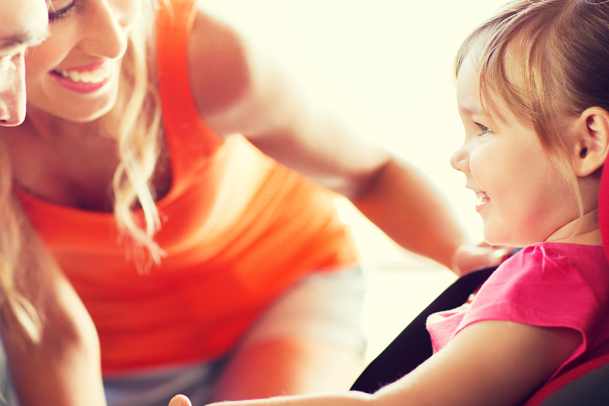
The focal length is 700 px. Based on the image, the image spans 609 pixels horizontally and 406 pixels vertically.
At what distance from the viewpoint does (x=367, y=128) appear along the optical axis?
6.84 ft

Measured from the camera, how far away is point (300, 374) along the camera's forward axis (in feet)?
3.41

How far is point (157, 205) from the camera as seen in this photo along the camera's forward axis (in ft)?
3.30

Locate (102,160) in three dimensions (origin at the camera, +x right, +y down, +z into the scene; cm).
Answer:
(-29, -6, 98)

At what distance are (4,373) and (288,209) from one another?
514 mm

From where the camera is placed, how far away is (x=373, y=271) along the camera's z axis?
173cm

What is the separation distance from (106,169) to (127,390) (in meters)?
0.38

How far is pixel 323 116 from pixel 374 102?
4.14 ft

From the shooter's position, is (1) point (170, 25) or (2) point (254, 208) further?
(2) point (254, 208)

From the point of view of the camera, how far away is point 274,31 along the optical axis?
3.53 ft

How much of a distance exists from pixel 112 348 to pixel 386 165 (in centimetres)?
53

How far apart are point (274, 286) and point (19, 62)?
25.2 inches

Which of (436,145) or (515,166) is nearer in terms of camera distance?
(515,166)

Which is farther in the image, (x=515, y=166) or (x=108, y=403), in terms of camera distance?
(x=108, y=403)

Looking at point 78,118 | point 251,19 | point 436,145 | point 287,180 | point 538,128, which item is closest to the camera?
point 538,128

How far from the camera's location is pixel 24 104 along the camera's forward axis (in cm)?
64

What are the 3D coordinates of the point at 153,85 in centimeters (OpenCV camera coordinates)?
(-21, -16, 93)

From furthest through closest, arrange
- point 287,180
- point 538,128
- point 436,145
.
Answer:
point 436,145 → point 287,180 → point 538,128

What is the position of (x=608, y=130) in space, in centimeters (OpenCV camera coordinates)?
(25, -6, 59)

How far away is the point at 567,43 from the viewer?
0.60 metres

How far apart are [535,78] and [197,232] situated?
60 centimetres

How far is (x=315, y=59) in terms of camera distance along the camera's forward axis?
2382mm

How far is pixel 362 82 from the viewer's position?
2301mm
